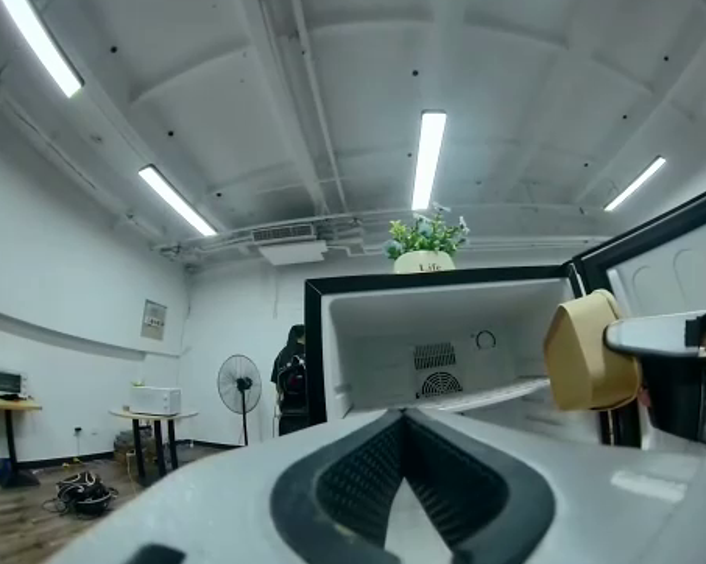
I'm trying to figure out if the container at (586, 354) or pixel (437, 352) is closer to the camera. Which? container at (586, 354)
